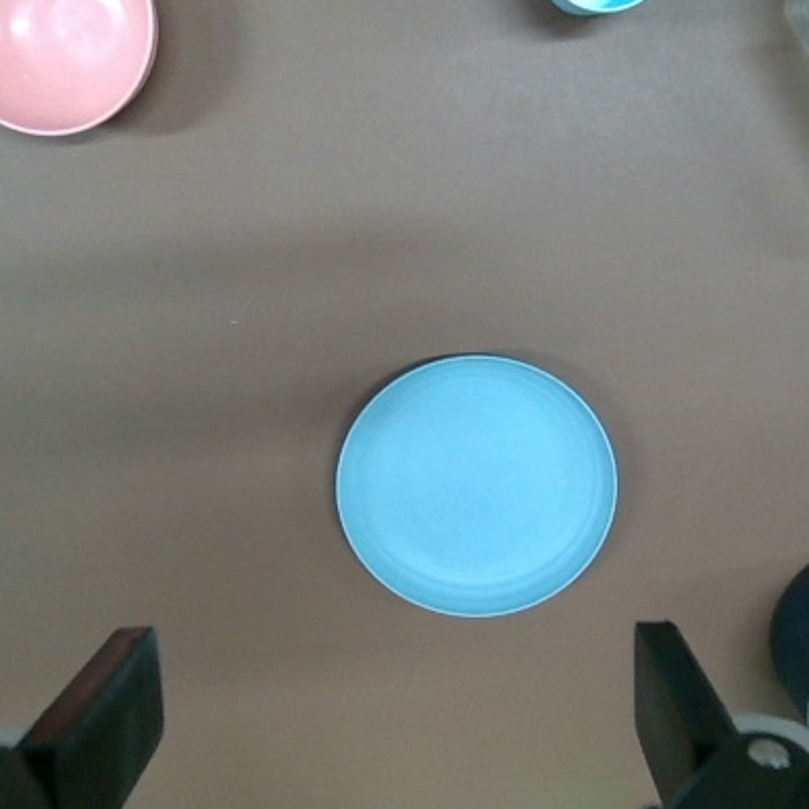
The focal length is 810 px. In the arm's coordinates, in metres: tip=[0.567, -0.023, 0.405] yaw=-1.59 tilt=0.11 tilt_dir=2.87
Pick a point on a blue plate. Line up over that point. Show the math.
Blue plate: pixel (478, 463)
Where the gripper would land: (448, 295)
Error right in the picture ≈ 0.020 m
Error up in the picture ≈ -0.123 m
Picture right, in the arm's axes = (cos(yaw), sin(yaw)) = (cos(-1.59), sin(-1.59)) = (-0.019, -1.000)
Picture up, in the arm's axes = (-sin(yaw), cos(yaw)) = (1.000, -0.019)
Move = error right · picture right + error up · picture up = 0.020 · (-0.019, -1.000) + (-0.123) · (1.000, -0.019) = (-0.123, -0.018) m
Goal = tip + move = (0.567, -0.023) + (-0.123, -0.018) = (0.444, -0.041) m
Distance to move = √((-0.123)² + (-0.018)²) = 0.124 m
Lined up before the move (within 0.02 m)? 0.124 ≥ 0.02, so no
